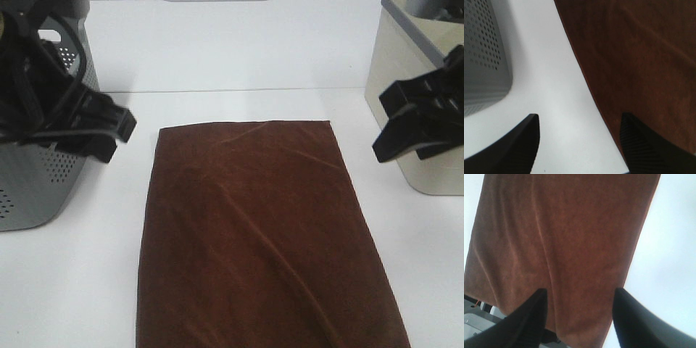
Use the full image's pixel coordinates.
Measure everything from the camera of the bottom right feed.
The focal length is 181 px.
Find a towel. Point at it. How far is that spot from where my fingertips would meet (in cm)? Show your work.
Where the fingertips would meet: pixel (580, 301), depth ≈ 12.0 cm
Towel: pixel (565, 239), depth ≈ 32.5 cm
Ahead = object depth - fingertip depth = 32.5 - 12.0 = 20.5 cm
Right of the fingertips ≈ -2.6 cm
Down from the fingertips ≈ -5.9 cm
Straight-line distance = √(ahead² + right² + down²) = √(20.5² + (-2.6)² + (-5.9)²) = 21.5 cm
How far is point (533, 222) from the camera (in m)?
0.336
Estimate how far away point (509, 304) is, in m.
0.347
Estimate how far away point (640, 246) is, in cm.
30.5
